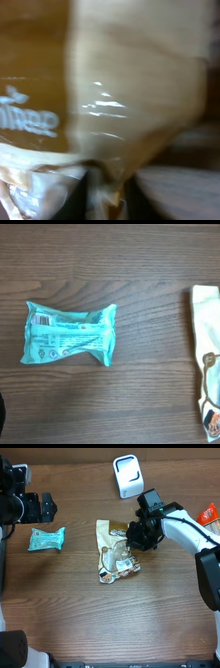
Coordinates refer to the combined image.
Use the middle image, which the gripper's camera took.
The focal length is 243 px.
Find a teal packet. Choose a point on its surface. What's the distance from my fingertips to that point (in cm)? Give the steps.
Where the fingertips would meet: at (126, 404), depth ≈ 9.5 cm
Teal packet: at (68, 334), depth ≈ 32.0 cm
Ahead = object depth − fingertip depth = 32.0 − 9.5 = 22.5 cm
Right of the fingertips ≈ -7.9 cm
Down from the fingertips ≈ -1.4 cm
Straight-line distance = √(ahead² + right² + down²) = √(22.5² + (-7.9)² + (-1.4)²) = 23.9 cm
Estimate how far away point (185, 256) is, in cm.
38.9
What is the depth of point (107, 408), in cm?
35.1
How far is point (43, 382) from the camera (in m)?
0.340
